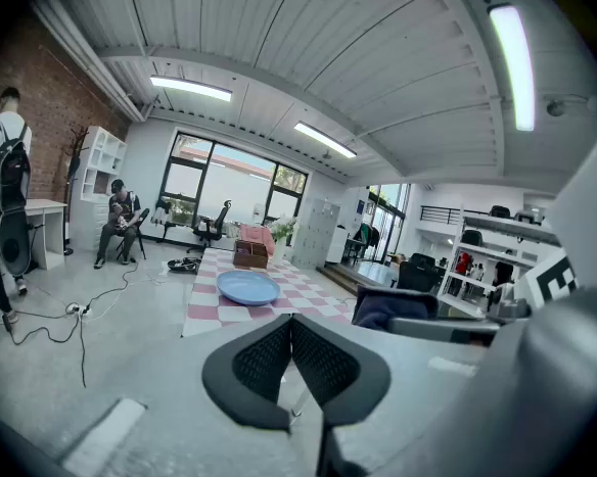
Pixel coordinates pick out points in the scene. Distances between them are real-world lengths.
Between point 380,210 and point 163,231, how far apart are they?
647.8 cm

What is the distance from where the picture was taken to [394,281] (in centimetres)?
205.0

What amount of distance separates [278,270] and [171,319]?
3.773 ft

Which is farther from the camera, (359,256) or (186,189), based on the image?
(359,256)

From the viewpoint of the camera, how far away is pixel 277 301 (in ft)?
1.819

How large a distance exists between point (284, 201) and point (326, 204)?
113.7 centimetres

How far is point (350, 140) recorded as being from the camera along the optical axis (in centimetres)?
264.4

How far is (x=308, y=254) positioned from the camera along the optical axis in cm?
398.1

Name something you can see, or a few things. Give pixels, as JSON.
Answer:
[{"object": "backpack", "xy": [5, 174]}]

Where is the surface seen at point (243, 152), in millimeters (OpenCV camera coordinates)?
(-1357, -2164, 3451)

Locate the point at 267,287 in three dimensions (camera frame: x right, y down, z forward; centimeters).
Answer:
(-13.0, 20.7, 62.4)

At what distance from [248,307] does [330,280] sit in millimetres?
3351

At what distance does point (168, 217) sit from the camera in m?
2.792

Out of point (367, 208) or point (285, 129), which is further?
point (367, 208)

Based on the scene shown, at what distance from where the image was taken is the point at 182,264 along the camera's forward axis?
193.4 cm

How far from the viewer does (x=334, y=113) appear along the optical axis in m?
1.887

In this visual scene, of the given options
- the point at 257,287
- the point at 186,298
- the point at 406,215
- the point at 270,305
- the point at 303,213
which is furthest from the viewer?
the point at 406,215

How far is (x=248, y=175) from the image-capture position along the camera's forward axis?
3606 mm
